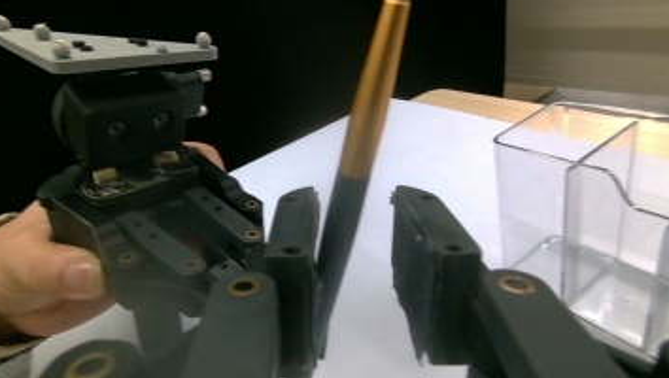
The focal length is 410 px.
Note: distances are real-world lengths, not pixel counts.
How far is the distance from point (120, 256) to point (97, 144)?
5.3 cm

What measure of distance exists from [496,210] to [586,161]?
0.455ft

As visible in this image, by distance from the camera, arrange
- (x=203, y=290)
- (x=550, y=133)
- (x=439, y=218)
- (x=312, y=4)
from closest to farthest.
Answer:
(x=439, y=218), (x=203, y=290), (x=550, y=133), (x=312, y=4)

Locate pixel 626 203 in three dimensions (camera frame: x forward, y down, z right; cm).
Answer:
(17.7, 0.6, 12.3)

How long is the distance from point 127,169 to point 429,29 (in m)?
1.123

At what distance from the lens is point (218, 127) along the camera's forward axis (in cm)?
92.8

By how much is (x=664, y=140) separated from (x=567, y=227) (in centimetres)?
6.4

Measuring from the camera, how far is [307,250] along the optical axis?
0.077 m

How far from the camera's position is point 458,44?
1210 mm

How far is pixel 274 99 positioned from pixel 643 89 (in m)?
1.180

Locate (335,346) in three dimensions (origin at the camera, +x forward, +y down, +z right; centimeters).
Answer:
(25.5, 9.9, 0.0)

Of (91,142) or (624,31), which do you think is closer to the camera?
(91,142)

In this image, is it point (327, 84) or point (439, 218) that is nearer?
point (439, 218)

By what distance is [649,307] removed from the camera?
0.629 feet

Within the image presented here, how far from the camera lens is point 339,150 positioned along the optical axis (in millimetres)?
503

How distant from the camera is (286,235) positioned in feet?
0.273

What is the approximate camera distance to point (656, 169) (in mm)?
218

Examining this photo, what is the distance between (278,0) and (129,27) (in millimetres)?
326

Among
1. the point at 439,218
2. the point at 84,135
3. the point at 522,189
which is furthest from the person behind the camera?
the point at 522,189

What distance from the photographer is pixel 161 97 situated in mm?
176

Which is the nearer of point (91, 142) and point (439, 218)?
point (439, 218)

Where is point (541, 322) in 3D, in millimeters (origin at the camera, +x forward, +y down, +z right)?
(62, 20, 31)

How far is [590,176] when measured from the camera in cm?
18.5
